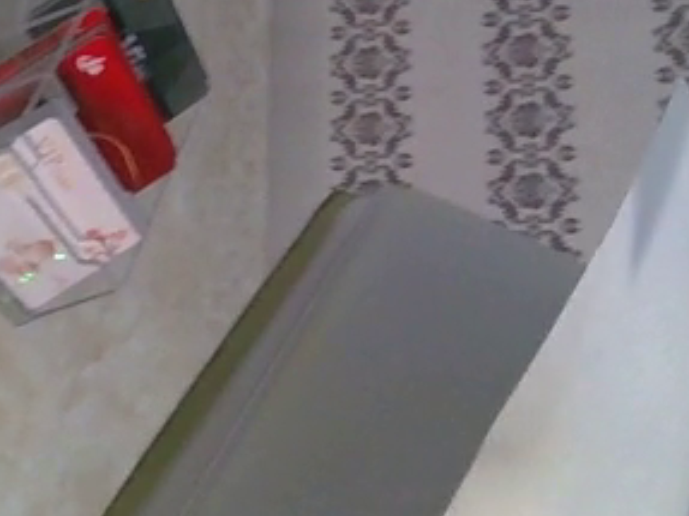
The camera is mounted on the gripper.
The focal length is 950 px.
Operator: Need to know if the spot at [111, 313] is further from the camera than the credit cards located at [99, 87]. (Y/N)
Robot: Y
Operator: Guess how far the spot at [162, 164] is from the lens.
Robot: about 40.1 cm
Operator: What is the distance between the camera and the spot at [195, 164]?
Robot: about 60.4 cm
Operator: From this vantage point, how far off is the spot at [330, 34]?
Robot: about 84.5 cm
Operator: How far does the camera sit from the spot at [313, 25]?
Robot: about 84.9 cm
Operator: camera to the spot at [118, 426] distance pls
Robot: about 48.9 cm
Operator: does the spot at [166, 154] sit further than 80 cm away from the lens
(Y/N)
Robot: N
